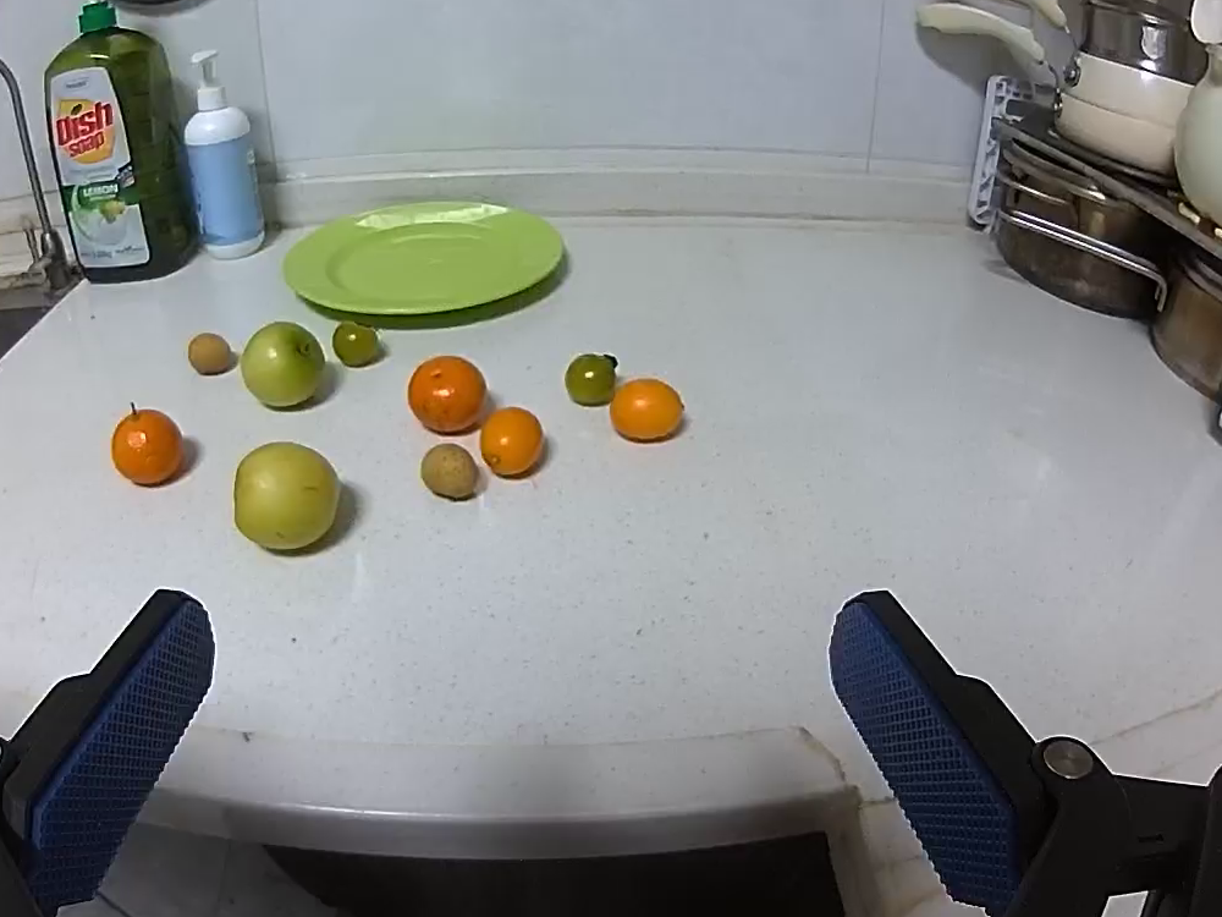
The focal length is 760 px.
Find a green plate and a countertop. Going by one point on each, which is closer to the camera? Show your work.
Green plate: pixel (424, 259), depth ≈ 60.9 cm
Countertop: pixel (755, 508), depth ≈ 35.0 cm
Depths: 35.0 < 60.9
Closer to the camera: countertop
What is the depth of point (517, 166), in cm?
69.3
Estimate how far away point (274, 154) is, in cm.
68.7
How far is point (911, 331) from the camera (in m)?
0.50
